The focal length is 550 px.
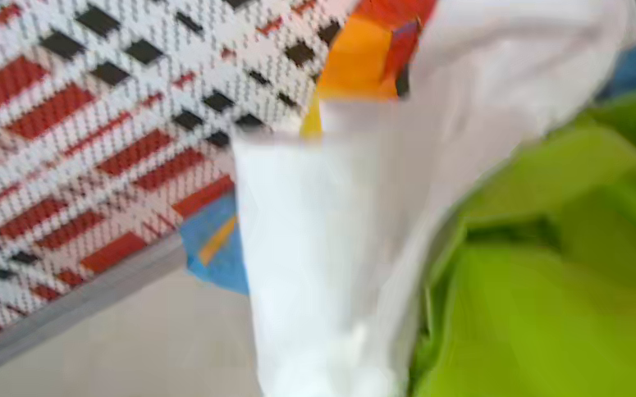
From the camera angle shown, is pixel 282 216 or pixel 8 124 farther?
pixel 8 124

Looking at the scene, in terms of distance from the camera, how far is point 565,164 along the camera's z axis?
0.617 feet

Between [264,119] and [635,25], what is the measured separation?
0.350 meters

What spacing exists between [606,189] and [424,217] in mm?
68

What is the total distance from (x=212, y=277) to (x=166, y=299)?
86 mm

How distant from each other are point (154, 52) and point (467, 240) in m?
0.312

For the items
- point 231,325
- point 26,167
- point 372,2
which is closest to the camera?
point 372,2

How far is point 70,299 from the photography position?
25.15 inches

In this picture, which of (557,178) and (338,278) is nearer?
(557,178)

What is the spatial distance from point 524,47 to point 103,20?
0.959ft

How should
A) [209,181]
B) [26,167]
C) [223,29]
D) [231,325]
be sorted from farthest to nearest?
[209,181]
[26,167]
[231,325]
[223,29]

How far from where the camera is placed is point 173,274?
0.540m

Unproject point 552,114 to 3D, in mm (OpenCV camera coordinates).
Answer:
(94, -32, 207)

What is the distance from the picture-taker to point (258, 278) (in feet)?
0.739

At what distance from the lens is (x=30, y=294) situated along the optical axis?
2.200ft

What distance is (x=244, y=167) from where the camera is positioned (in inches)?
8.14

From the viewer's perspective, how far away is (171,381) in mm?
491

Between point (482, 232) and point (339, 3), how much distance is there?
0.267 meters

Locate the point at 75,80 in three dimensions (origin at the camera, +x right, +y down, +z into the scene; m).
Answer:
(-0.159, -0.079, 0.454)

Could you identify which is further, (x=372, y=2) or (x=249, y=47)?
(x=249, y=47)

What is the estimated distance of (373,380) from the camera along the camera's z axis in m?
0.204

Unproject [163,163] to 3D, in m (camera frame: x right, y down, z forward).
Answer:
(-0.123, -0.030, 0.542)

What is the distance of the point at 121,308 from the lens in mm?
561
